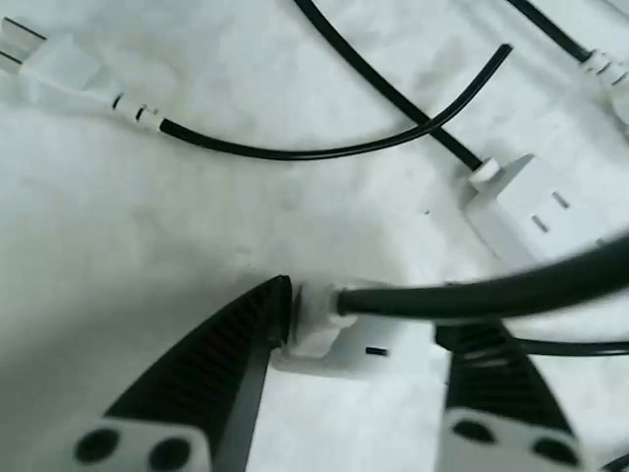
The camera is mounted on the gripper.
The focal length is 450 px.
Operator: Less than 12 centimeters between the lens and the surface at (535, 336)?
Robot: No.
